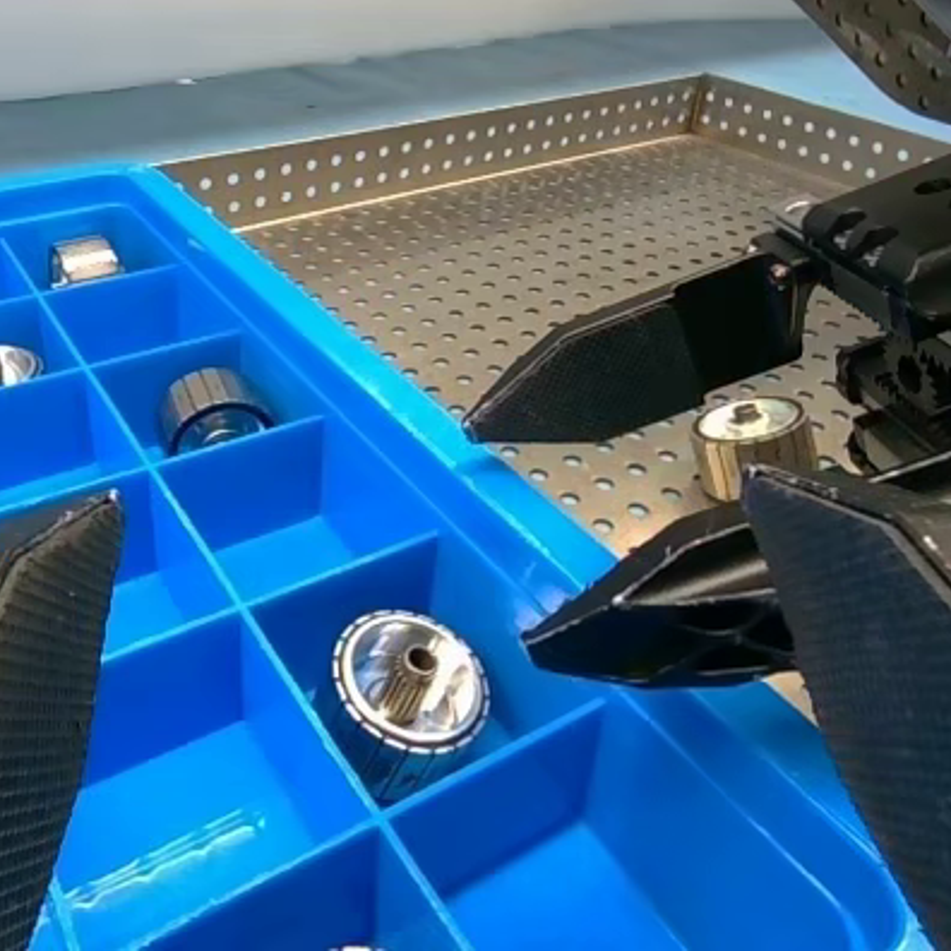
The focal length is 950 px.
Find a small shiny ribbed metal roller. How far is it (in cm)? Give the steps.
Location: (743, 433)
Edge pixels: (698, 458), (810, 434)
Apparent size = √((810 - 698)² + (458 - 434)²) = 115 px
Physical size ≈ 3.3 cm
Depth = focal length × physical size / apparent size = 950 × 3.3 / 115 = 27.3 cm
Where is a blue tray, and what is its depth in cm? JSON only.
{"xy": [632, 820], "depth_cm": 18.0}
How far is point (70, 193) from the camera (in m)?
0.369
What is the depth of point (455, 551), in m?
0.214
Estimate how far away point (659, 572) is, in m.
0.136
